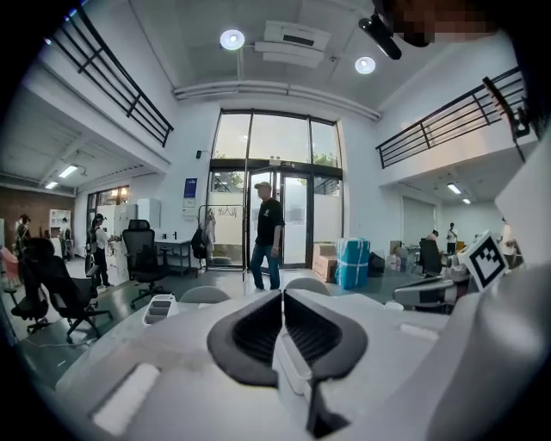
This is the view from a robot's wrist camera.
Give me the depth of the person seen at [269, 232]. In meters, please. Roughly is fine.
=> 1.81
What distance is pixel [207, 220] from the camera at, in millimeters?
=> 2467
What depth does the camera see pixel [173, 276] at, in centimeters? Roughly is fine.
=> 209
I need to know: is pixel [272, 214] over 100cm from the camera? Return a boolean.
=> true
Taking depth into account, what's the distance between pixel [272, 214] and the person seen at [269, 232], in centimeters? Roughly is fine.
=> 27
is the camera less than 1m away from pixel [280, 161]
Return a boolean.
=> false
